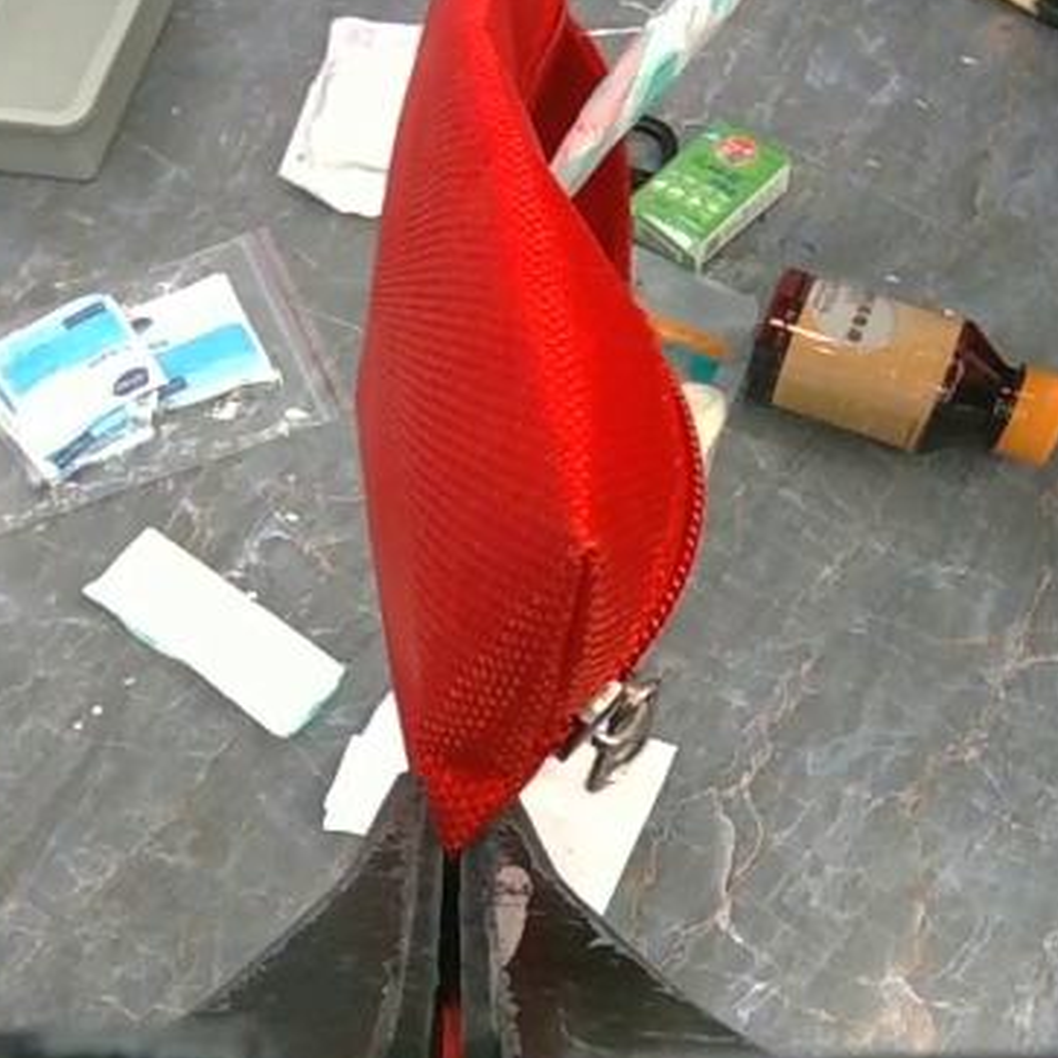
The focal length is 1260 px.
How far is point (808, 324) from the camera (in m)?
0.398
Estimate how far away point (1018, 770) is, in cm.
37.4
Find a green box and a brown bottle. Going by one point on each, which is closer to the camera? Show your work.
Green box: pixel (709, 190), depth ≈ 45.3 cm
Brown bottle: pixel (893, 374), depth ≈ 39.2 cm
Compare the depths: 39.2 < 45.3
Answer: brown bottle
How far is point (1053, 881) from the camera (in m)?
0.360
